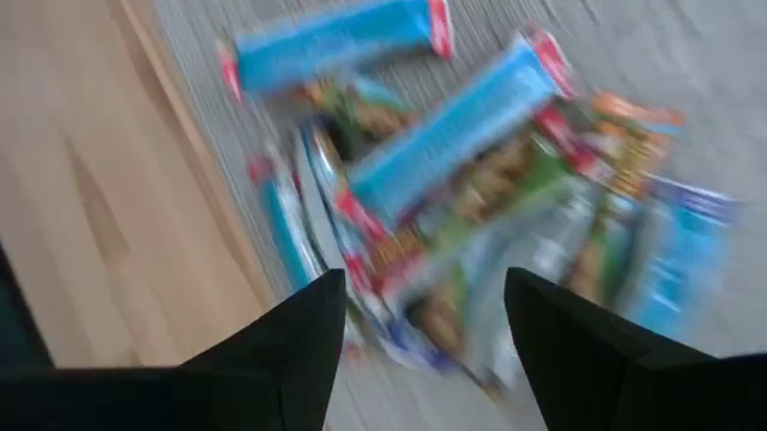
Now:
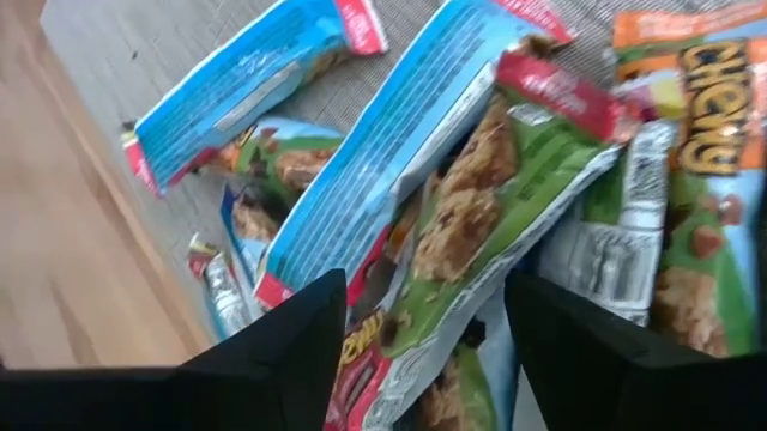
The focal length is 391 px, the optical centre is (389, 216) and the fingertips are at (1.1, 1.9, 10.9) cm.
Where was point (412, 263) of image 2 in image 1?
[452, 208]
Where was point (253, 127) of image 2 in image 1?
[337, 76]
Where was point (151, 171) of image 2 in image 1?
[240, 83]
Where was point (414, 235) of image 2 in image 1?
[457, 192]
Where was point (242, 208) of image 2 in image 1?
[319, 135]
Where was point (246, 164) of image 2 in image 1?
[331, 104]
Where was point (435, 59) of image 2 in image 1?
[497, 86]
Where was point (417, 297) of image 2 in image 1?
[455, 230]
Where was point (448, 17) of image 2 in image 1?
[509, 60]
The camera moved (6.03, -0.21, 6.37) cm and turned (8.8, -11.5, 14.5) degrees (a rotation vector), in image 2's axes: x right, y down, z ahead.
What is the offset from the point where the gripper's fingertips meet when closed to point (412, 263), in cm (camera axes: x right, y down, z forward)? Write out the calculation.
Same point in image 1: (452, 208)
Lens distortion: small
Corrected for the turn = (452, 208) rotated by (-8.8, 11.5, -14.5) degrees = (540, 242)
Parallax in x = 540 - 412 = 128 px
Pixels from centre = 540 - 389 = 151 px
Depth = (focal length × move right - pixels from centre × move ahead) / parallax = (391 × 6.03 - 151 × 6.37) / 128 = (2357.73 - 961.87) / 128 = 1395.86 / 128 = 10.9 cm
Right of the camera = (x - centre x) × depth / focal length = (412 - 389) × 10.9 / 391 = 0.6 cm
Down from the camera = (y - centre y) × depth / focal length = (263 - 216) × 10.9 / 391 = 1.3 cm
Offset = (right, down, depth) - fingertips = (0.6, 1.3, 10.9) - (1.1, 1.9, 10.9) = (-0.5, -0.6, 0.0) cm
Between the fingers? yes
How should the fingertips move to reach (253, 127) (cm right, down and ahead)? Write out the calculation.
Same point in image 1: (337, 76)
Lens distortion: small
Corrected for the turn = (337, 76) rotated by (-8.8, 11.5, -14.5) degrees = (391, 148)
Parallax in x = 391 - 253 = 138 px
Pixels from centre = 391 - 389 = 2 px
Depth = (focal length × move right - pixels from centre × move ahead) / parallax = (391 × 6.03 - 2 × 6.37) / 138 = (2357.73 - 12.74) / 138 = 2344.99 / 138 = 17.0 cm
Right of the camera = (x - centre x) × depth / focal length = (253 - 389) × 17.0 / 391 = -5.9 cm
Down from the camera = (y - centre y) × depth / focal length = (127 - 216) × 17.0 / 391 = -3.9 cm
Offset = (right, down, depth) - fingertips = (-5.9, -3.9, 17.0) - (1.1, 1.9, 10.9) = (-7.0, -5.8, 6.1) cm
Between the fingers? no
